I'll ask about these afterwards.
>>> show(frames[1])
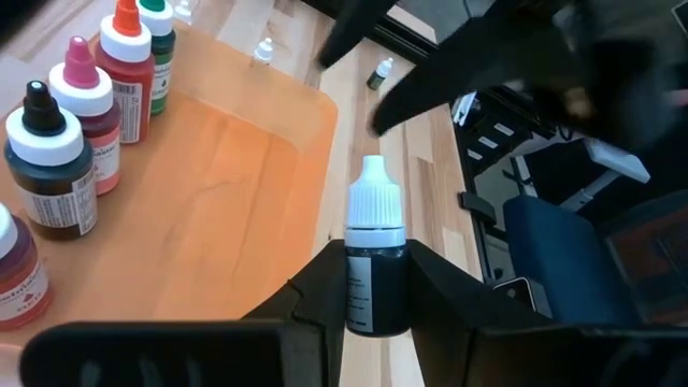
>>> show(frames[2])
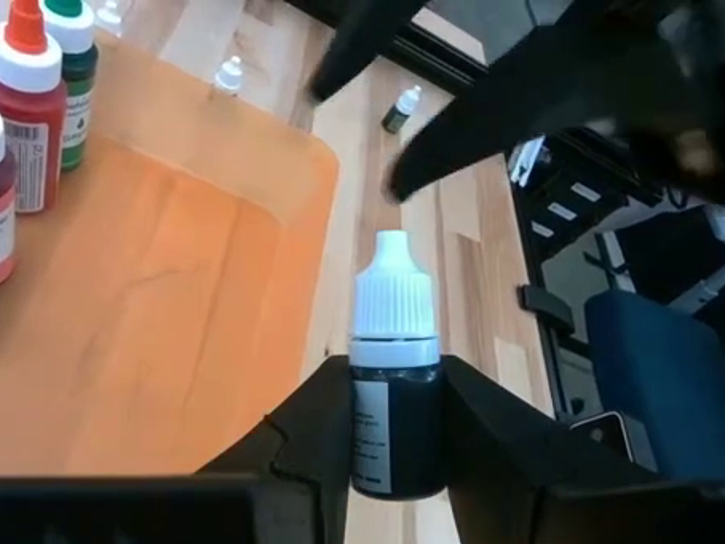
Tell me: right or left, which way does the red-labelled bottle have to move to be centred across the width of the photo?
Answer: right
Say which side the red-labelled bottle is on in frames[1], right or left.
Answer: left
